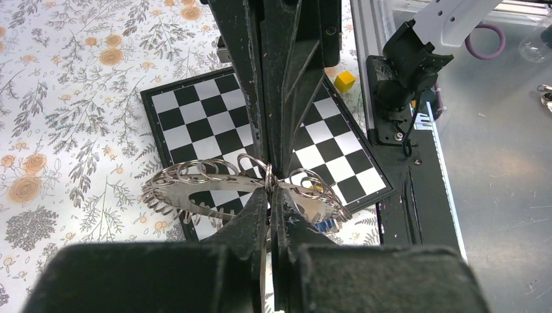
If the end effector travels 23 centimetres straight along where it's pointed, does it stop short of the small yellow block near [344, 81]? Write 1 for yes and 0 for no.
1

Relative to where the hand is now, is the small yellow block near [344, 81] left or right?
Right.

